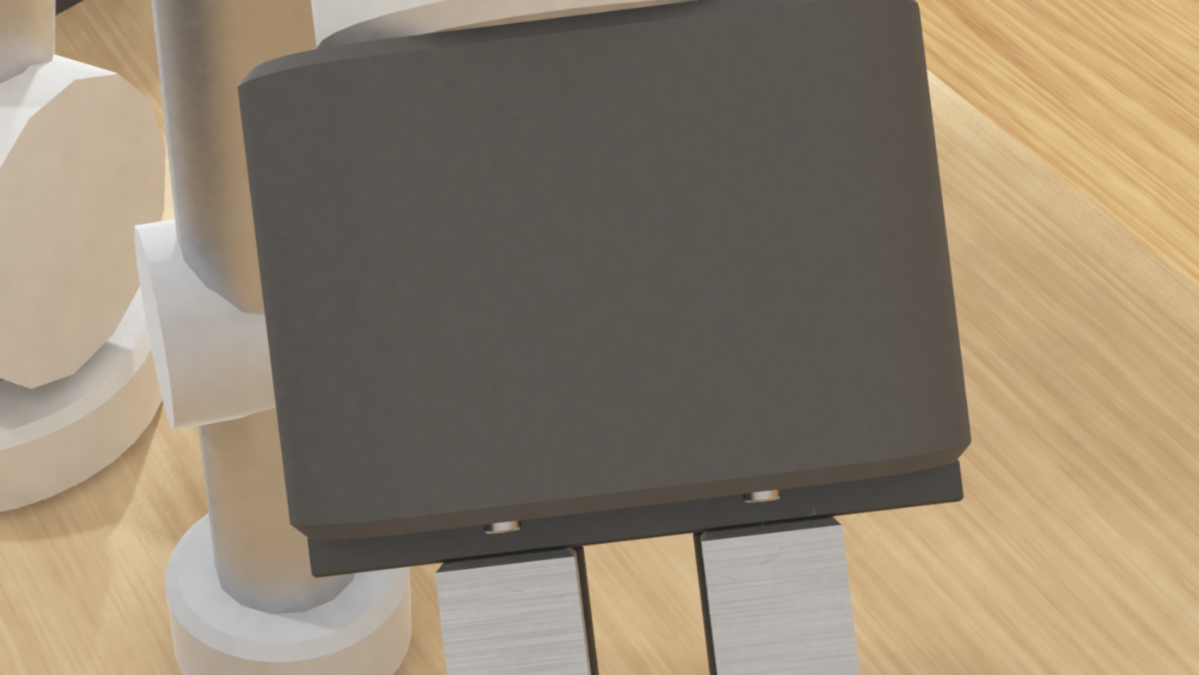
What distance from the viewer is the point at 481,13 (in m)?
0.277

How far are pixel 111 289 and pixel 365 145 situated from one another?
0.493m

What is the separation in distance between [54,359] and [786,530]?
48.2 centimetres

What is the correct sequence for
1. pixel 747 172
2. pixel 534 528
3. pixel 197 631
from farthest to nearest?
pixel 197 631, pixel 534 528, pixel 747 172

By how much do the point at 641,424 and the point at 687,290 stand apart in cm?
1.8

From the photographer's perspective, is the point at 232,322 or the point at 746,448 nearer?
the point at 746,448

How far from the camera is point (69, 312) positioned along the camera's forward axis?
0.734 meters

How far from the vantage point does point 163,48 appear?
1.786 feet

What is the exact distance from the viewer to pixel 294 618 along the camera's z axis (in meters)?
0.670

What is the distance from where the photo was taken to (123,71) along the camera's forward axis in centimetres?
96.3

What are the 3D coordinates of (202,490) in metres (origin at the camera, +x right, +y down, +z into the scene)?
(-0.137, 0.053, 0.762)

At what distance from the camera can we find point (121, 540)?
29.21 inches

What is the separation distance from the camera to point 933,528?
75.7cm

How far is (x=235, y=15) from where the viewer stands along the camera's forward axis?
526mm

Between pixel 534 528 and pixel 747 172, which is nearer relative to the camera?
pixel 747 172

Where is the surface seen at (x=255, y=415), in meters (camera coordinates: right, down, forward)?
(-0.096, 0.022, 0.619)

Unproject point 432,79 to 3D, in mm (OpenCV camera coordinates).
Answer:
(-21, -33, 280)

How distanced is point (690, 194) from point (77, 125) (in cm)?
46.4

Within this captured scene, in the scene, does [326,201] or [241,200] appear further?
[241,200]

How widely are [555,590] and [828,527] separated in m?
0.038

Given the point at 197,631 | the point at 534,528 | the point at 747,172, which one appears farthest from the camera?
the point at 197,631

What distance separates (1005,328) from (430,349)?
23.19 inches

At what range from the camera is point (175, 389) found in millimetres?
594
